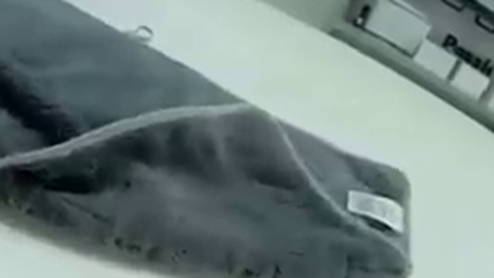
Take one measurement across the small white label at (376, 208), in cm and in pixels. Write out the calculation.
Real size ≈ 5.2 cm
Opposite edges: (348, 196), (404, 221)
Size in pixels = √((404 - 348)² + (221 - 196)²) = 61 px
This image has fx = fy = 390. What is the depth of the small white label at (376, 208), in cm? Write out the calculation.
Depth = focal length × real size / size in pixels = 390 × 5.2 / 61 = 33.2 cm
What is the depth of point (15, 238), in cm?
14.6
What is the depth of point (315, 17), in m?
2.700
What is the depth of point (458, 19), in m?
2.489
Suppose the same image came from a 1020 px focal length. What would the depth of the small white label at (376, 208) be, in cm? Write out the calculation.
Depth = focal length × real size / size in pixels = 1020 × 5.2 / 61 = 87.0 cm
